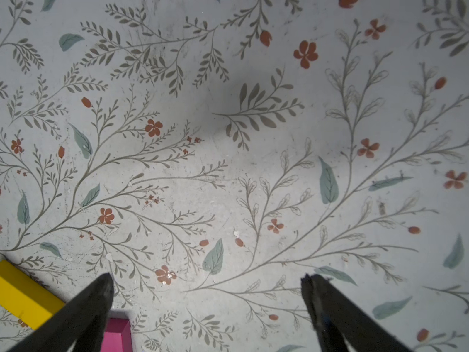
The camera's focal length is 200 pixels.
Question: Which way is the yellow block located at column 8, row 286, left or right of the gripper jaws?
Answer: left

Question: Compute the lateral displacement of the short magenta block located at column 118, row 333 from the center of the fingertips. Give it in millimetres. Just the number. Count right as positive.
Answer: -89

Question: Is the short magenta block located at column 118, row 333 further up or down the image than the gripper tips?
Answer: down

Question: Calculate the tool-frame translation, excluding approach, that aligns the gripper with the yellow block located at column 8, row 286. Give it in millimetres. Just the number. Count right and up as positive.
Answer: -199, -90

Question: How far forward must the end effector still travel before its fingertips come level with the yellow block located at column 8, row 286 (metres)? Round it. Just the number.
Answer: 0.06

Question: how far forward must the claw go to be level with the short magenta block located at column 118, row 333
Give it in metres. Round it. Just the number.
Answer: 0.04

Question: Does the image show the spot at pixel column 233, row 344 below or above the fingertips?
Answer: below

